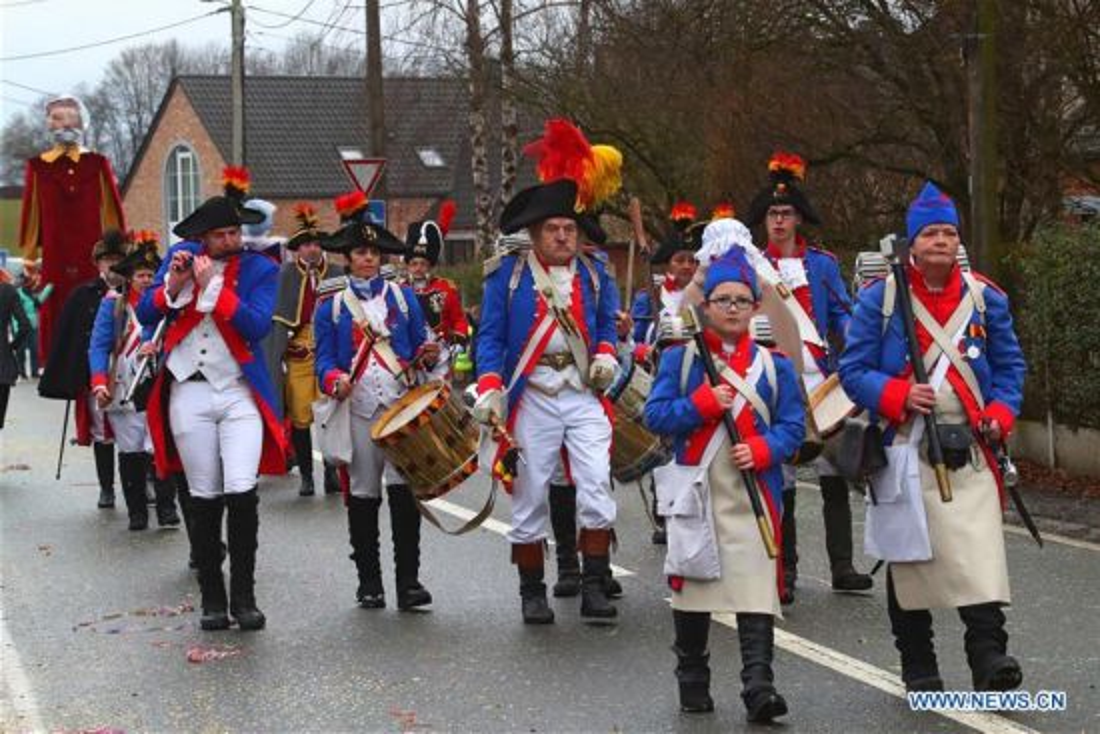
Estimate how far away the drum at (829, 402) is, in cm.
934.0
